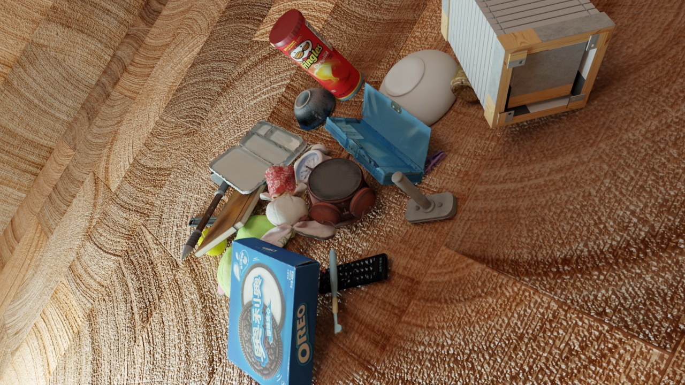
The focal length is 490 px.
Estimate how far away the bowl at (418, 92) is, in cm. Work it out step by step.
Opposite edges: (396, 63), (453, 104)
Actual span parallel to the image plane: about 13.4 cm
Span in the image = sqrt((453 - 396)^2 + (104 - 63)^2) = 70 px
Distance from the camera = focal length * actual span / span in the image = 490 * 13.4 / 70 = 93.8 cm
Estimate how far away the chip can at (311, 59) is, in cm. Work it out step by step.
Opposite edges: (277, 19), (353, 95)
Actual span parallel to the image plane: about 23.1 cm
Span in the image = sqrt((353 - 277)^2 + (95 - 19)^2) = 107 px
Distance from the camera = focal length * actual span / span in the image = 490 * 23.1 / 107 = 105.8 cm
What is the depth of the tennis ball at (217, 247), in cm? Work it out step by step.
Opposite edges: (201, 235), (224, 251)
Actual span parallel to the image plane: about 6.6 cm
Span in the image = sqrt((224 - 201)^2 + (251 - 235)^2) = 28 px
Distance from the camera = focal length * actual span / span in the image = 490 * 6.6 / 28 = 115.5 cm
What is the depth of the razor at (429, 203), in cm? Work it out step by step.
Opposite edges: (391, 180), (457, 207)
Actual span parallel to the image plane: about 11.4 cm
Span in the image = sqrt((457 - 391)^2 + (207 - 180)^2) = 71 px
Distance from the camera = focal length * actual span / span in the image = 490 * 11.4 / 71 = 78.7 cm
